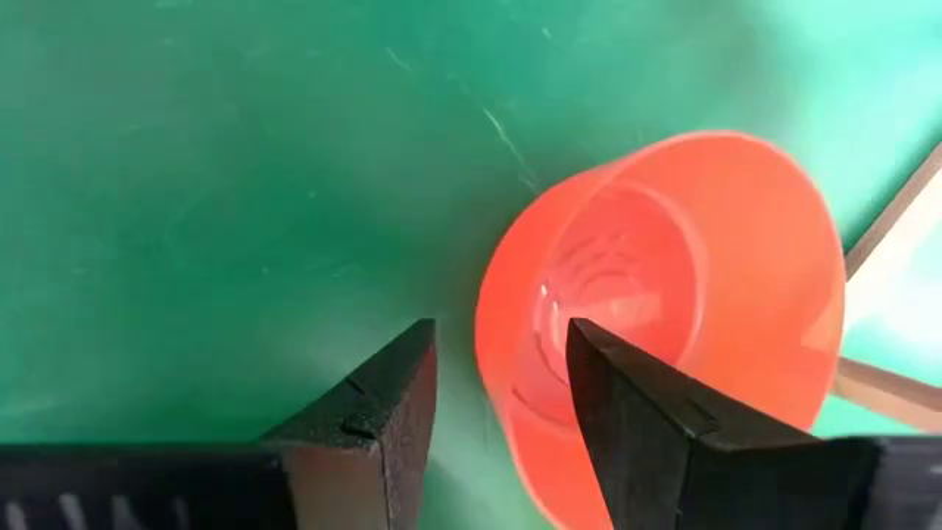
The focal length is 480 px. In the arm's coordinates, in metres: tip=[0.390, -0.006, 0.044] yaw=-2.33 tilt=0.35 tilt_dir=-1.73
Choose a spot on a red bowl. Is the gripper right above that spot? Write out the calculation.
Red bowl: at (692, 265)
Where the gripper would land: (480, 316)
Offset right in the picture: about 0.085 m
Offset up in the picture: about 0.009 m
Picture right, in the arm's axes = (cos(yaw), sin(yaw)) = (cos(-2.33), sin(-2.33)) = (-0.688, -0.725)
Picture up, in the arm's axes = (-sin(yaw), cos(yaw)) = (0.725, -0.688)
Move = offset right * picture right + offset up * picture up = 0.085 * (-0.688, -0.725) + 0.009 * (0.725, -0.688) = (-0.052, -0.068) m
New position = tip + move = (0.390, -0.006) + (-0.052, -0.068) = (0.338, -0.074) m
Length of the move = sqrt((-0.052)^2 + (-0.068)^2) = 0.086 m
Lined up (within 0.02 m)? 0.086 >= 0.02, so no
